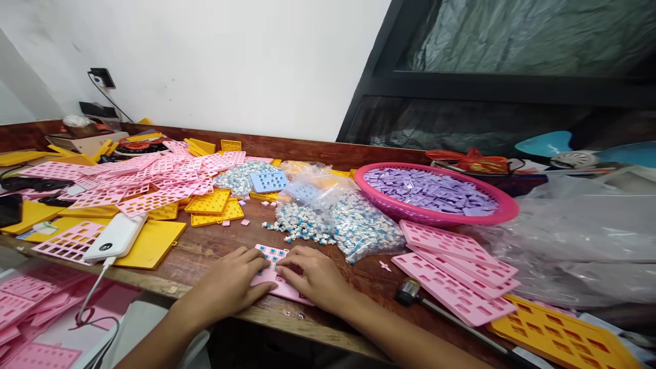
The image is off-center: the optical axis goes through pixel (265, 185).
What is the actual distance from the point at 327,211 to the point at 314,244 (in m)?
0.126

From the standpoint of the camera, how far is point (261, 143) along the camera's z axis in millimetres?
745

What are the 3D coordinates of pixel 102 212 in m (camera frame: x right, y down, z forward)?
(-0.434, 0.097, 0.432)

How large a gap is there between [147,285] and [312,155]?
0.739 metres

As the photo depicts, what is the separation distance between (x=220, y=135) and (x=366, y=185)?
68.2 centimetres

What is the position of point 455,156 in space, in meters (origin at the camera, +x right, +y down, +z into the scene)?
(0.633, -0.127, 0.539)

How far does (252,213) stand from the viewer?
1.597 feet

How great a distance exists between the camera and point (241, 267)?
25.3 cm

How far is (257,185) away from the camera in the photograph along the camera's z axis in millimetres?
546

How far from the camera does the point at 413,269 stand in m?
0.332

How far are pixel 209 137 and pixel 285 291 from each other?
817 mm

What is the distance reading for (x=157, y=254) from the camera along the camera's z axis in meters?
0.341

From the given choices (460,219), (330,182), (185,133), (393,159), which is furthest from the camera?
(185,133)

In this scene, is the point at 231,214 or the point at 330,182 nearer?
the point at 231,214

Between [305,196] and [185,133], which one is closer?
[305,196]

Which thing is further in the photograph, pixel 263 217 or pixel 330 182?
pixel 330 182

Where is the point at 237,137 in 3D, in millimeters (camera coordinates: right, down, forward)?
(-127, -297, 759)

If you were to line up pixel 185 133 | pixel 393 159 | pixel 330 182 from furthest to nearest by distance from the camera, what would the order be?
1. pixel 185 133
2. pixel 393 159
3. pixel 330 182

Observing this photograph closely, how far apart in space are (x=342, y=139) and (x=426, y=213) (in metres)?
0.458

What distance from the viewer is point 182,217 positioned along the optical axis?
0.461 m

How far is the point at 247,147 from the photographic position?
0.781m

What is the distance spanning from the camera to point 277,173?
0.584 m

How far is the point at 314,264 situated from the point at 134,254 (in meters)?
0.357
